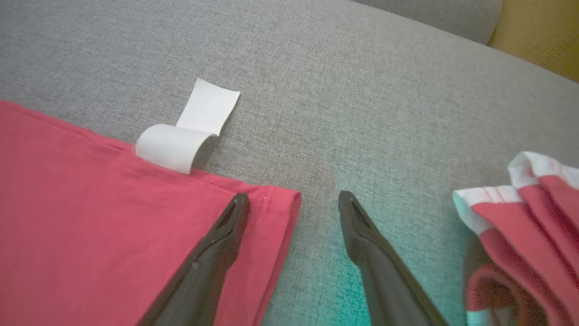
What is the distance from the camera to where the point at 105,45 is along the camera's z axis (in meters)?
0.13

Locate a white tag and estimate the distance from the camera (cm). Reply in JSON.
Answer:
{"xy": [190, 136], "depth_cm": 10.6}

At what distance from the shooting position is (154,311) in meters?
0.06

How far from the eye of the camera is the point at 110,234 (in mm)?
93

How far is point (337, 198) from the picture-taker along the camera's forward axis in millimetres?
112

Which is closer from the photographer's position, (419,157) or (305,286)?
(305,286)

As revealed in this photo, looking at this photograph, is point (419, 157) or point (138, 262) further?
point (419, 157)

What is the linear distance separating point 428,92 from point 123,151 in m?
0.19

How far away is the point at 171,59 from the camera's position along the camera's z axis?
0.13 meters

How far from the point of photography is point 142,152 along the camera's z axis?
0.10 m

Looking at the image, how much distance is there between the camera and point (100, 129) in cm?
11.2

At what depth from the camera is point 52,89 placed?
0.12m

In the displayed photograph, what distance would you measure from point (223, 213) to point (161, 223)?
0.03 meters

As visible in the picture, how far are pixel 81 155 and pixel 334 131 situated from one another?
0.13 metres

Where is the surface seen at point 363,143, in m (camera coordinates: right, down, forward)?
(0.041, -0.021, 0.126)

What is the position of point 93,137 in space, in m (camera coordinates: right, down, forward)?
(-0.098, -0.021, 0.108)

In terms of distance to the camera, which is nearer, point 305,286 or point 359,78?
point 305,286
